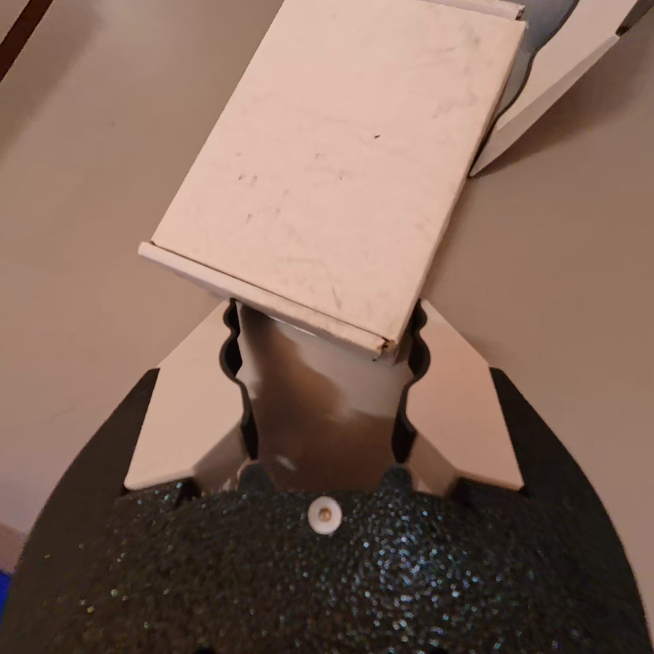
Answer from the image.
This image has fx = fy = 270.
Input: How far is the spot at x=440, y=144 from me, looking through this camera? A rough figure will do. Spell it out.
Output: eleven centimetres
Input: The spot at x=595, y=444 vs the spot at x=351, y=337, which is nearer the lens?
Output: the spot at x=351, y=337
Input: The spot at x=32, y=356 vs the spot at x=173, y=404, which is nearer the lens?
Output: the spot at x=173, y=404
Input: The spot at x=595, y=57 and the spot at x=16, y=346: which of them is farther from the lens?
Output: the spot at x=16, y=346
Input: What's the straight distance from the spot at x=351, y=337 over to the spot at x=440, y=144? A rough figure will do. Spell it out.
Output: eight centimetres
